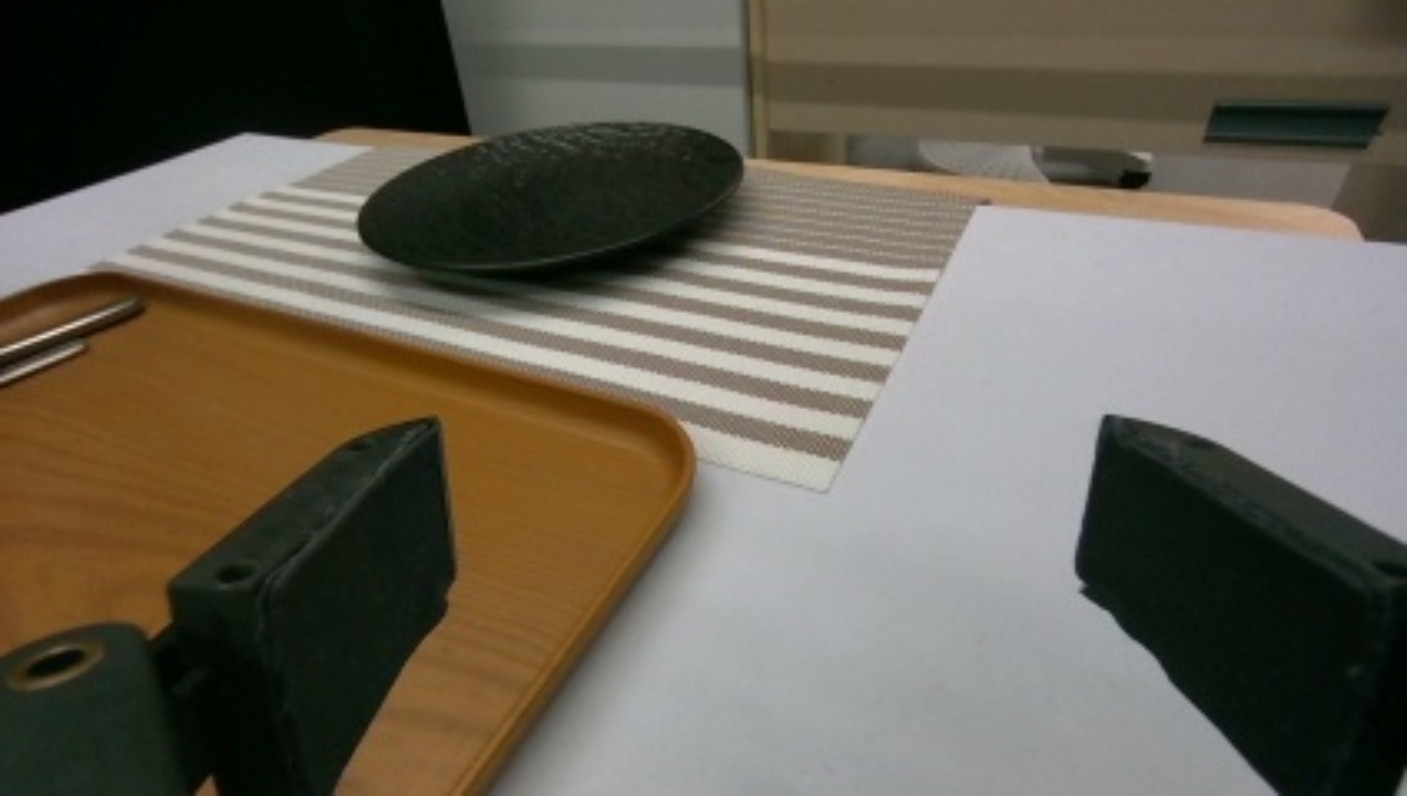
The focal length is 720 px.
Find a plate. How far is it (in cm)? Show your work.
Pixel: (549, 197)
Opposite edges: (358, 225), (743, 170)
Size in pixels = sqrt((743 - 358)^2 + (225 - 170)^2) = 389 px
Actual size ≈ 20.2 cm
Depth = focal length * actual size / size in pixels = 720 * 20.2 / 389 = 37.4 cm
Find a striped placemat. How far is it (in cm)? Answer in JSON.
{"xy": [741, 326], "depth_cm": 29.9}
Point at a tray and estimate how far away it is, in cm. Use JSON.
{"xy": [157, 432], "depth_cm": 26.6}
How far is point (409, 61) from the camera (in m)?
1.432
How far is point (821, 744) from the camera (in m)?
0.156
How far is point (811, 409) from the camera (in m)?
0.251
